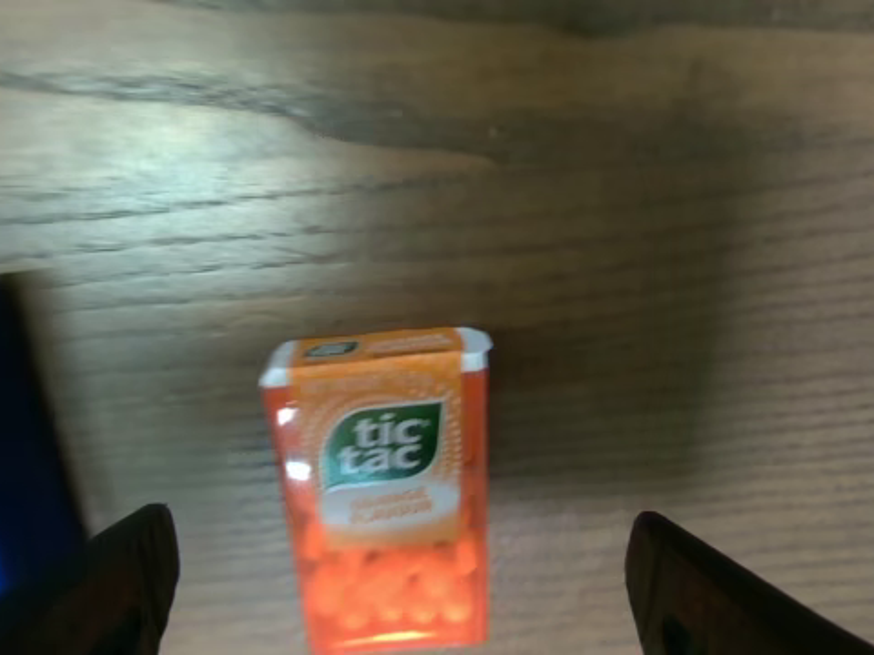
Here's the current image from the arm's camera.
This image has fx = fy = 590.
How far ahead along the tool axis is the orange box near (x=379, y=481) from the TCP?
8 millimetres
